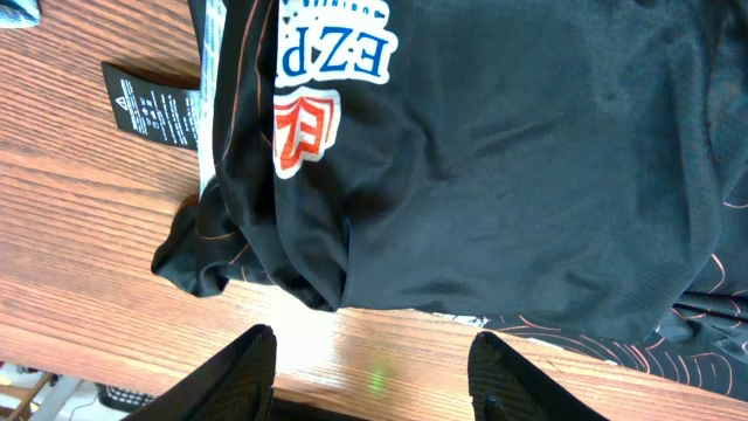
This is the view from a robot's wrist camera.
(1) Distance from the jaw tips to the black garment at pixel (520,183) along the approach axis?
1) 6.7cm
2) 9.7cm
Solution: 1) 6.7cm
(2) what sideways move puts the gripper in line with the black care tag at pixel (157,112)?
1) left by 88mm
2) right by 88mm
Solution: 1) left by 88mm
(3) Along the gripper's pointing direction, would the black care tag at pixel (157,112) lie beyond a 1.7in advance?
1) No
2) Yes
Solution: 2) Yes
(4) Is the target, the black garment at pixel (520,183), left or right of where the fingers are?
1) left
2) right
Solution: 2) right
